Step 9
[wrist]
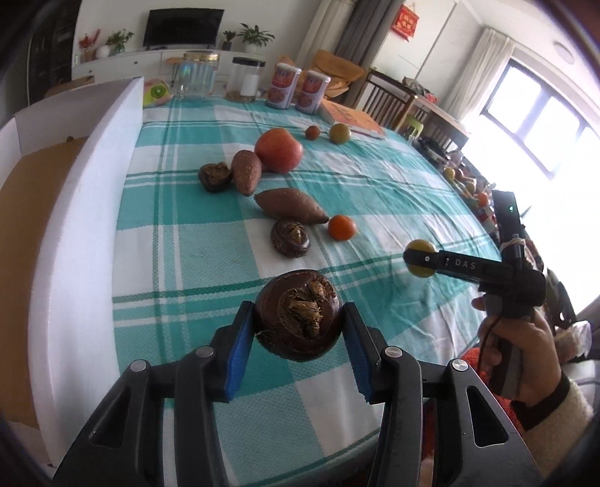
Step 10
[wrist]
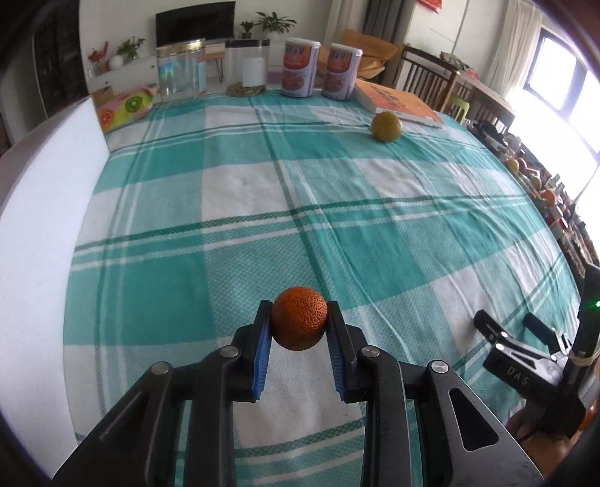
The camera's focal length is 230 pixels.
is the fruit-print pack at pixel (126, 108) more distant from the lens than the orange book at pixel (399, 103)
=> No
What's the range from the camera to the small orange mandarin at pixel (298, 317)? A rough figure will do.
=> Approx. 97 millimeters
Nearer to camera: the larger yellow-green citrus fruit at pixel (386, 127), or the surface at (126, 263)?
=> The surface at (126, 263)
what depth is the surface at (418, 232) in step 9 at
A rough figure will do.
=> Approx. 367 millimeters
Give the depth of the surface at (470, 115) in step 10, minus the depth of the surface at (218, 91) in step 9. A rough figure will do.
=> 1579 millimeters
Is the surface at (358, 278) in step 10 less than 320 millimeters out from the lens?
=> Yes
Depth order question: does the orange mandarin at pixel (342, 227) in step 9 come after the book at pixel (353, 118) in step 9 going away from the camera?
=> No
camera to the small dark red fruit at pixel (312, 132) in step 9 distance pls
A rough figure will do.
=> Approx. 428 millimeters
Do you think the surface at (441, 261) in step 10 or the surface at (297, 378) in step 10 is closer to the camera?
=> The surface at (297, 378) in step 10
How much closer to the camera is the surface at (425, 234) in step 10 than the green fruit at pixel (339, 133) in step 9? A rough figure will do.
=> 240 millimeters
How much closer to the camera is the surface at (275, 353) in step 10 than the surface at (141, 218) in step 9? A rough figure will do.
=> 72 millimeters
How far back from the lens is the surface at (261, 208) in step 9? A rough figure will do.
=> Approx. 257 millimeters
